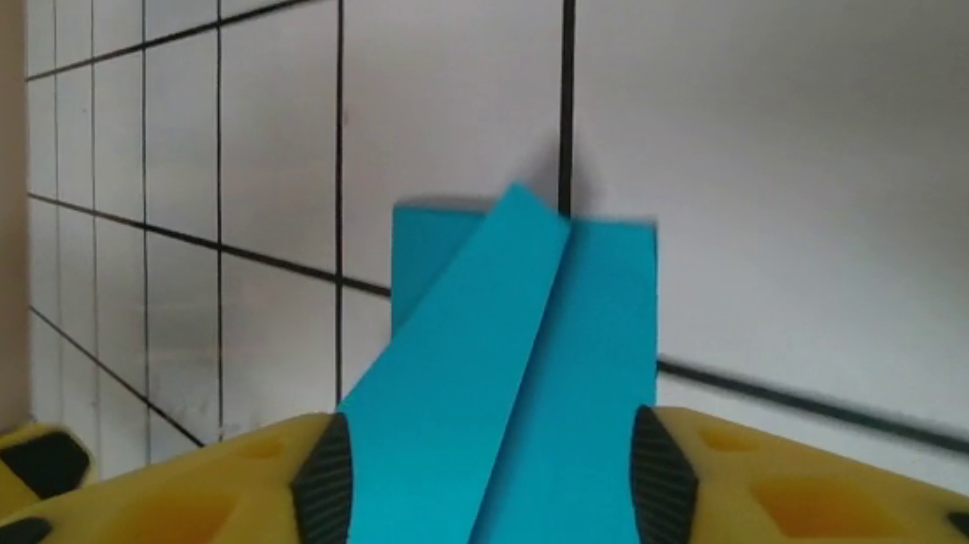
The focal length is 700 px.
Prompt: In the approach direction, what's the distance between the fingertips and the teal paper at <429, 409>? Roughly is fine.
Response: About 0.07m

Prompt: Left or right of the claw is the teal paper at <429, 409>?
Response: Left

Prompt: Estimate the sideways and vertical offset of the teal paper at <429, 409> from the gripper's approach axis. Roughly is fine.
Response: 0.01m left and 0.06m down

